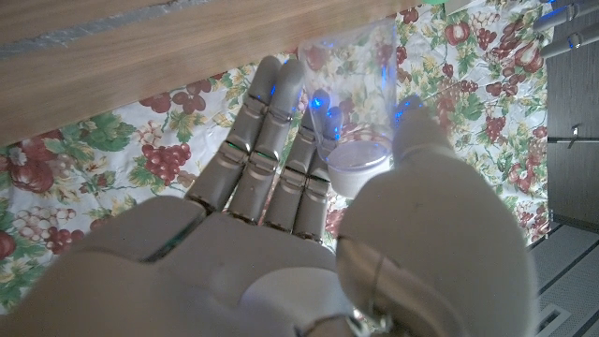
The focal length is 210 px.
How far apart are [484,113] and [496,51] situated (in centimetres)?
17.5

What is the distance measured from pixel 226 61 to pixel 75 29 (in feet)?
0.757

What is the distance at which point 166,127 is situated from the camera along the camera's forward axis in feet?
1.410

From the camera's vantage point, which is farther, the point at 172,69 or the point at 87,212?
the point at 87,212

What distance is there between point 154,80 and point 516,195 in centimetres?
106.0

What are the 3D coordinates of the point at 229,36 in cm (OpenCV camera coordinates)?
(-10.2, -17.9, 29.2)

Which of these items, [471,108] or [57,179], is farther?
[471,108]

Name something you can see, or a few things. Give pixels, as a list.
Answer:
- bottle [355,89]

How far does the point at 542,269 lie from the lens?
1.362 m

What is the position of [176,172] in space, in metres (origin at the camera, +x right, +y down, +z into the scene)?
(-0.270, -0.006, 0.447)

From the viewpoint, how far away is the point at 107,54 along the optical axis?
0.726 ft

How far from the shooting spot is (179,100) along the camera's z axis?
0.428 meters

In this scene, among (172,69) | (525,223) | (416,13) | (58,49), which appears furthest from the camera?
(525,223)

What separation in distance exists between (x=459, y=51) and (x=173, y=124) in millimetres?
774

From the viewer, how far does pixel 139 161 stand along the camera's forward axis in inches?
16.71

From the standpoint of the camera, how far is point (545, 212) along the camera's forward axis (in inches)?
30.28

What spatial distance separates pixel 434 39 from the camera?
1.898 feet

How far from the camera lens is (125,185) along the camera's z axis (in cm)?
42.6
